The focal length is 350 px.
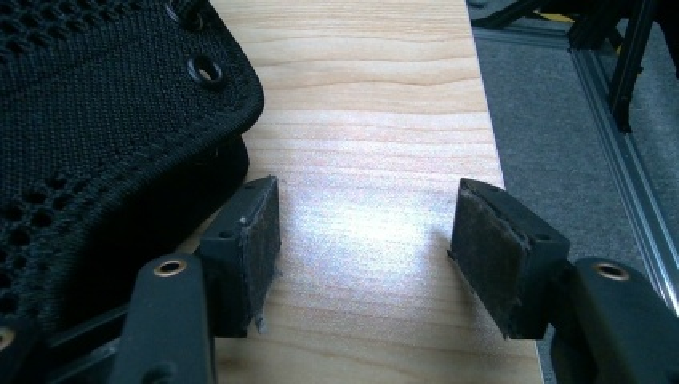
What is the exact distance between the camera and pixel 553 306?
0.072 metres

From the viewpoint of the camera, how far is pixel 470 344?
0.107m

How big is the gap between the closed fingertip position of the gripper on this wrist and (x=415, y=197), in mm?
25

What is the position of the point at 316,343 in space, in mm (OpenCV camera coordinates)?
(-7, 46, 107)

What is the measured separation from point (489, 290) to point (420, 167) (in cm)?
5.9

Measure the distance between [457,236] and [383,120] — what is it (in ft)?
0.192

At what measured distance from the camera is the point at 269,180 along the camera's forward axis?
97 millimetres

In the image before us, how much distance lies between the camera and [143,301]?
59 millimetres

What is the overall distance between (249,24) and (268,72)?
0.108 ft

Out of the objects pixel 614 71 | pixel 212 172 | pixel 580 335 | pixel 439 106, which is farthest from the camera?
pixel 614 71

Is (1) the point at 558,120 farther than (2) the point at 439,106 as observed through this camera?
Yes

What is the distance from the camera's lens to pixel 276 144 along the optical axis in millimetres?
135

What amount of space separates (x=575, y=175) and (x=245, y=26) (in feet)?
3.664

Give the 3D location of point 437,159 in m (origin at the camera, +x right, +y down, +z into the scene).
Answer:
(0.038, -0.013, 0.134)

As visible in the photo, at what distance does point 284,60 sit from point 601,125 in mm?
1262

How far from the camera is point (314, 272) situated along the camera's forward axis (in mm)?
116

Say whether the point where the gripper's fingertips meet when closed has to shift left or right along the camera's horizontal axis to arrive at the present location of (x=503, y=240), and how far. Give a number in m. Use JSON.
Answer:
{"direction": "right", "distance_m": 0.028}

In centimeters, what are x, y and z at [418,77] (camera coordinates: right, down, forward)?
(3.5, -5.0, 15.1)

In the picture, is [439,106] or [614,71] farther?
[614,71]

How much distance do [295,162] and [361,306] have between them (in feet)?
0.188

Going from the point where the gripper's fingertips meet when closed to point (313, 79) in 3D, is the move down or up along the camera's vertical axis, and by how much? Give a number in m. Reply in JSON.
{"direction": "up", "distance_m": 0.057}

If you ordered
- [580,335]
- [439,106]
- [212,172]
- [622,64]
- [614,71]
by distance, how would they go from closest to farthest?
[580,335] → [212,172] → [439,106] → [622,64] → [614,71]

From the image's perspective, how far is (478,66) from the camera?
0.507 ft

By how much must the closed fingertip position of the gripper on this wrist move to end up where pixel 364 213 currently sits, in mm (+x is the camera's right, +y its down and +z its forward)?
(0, -1, 12)

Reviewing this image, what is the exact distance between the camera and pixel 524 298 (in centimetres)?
7.3

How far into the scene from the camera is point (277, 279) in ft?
0.380

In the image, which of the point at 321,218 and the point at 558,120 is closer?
the point at 321,218
